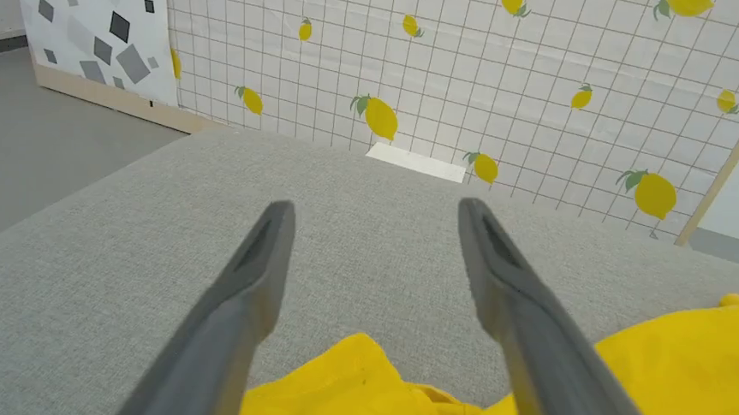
Camera-wise, the point at column 481, row 66 or the point at column 82, row 288, which is closer?
[a] the point at column 481, row 66
[b] the point at column 82, row 288
-> [b] the point at column 82, row 288
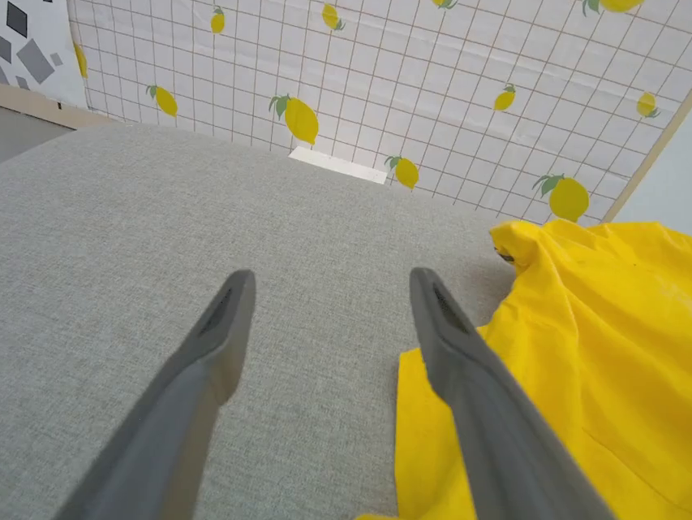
Camera-wise, the point at column 371, row 312 or the point at column 375, row 235, which is closer?
[a] the point at column 371, row 312
[b] the point at column 375, row 235
-> [a] the point at column 371, row 312
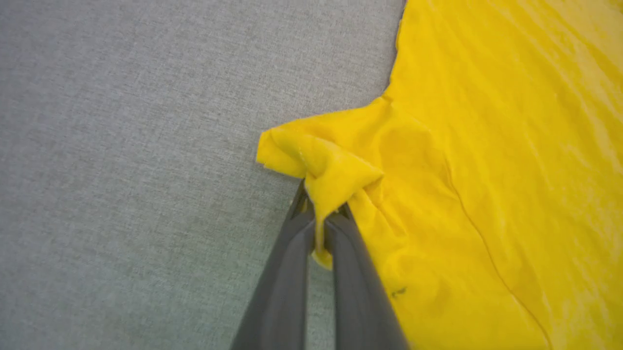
Camera-wise, the point at column 155, row 304 or the point at column 211, row 92, which is closer?
[a] the point at column 211, row 92
[b] the point at column 155, row 304
-> [b] the point at column 155, row 304
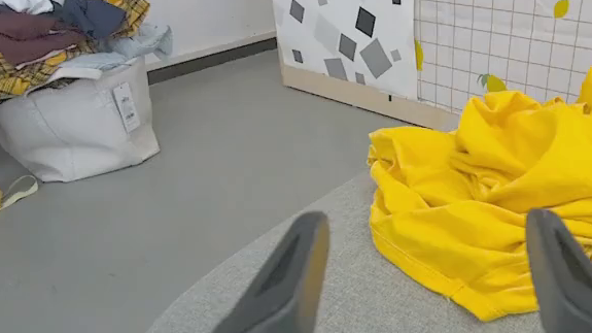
Camera-wise, the point at column 136, row 206 or the point at column 488, row 150, which is closer?
[a] the point at column 136, row 206
[b] the point at column 488, row 150
-> [b] the point at column 488, row 150
